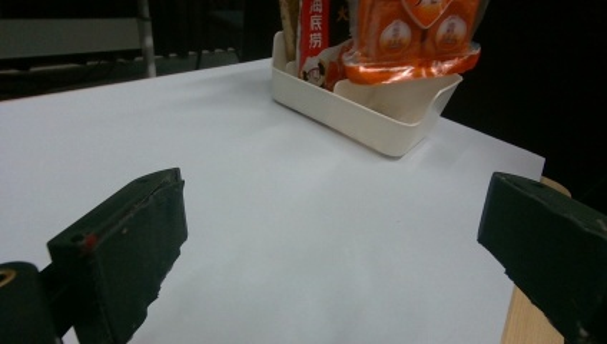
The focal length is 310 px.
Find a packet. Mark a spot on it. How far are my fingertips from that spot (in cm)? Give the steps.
Where the fingertips would meet: at (330, 192), depth ≈ 11.4 cm
Packet: at (411, 33), depth ≈ 34.3 cm
Ahead = object depth − fingertip depth = 34.3 − 11.4 = 22.9 cm
Right of the fingertips ≈ 11.0 cm
Down from the fingertips ≈ -16.1 cm
Distance = √(ahead² + right² + down²) = √(22.9² + 11.0² + (-16.1)²) = 30.1 cm
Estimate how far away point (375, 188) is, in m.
0.331
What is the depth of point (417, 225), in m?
0.293
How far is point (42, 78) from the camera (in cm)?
167.8
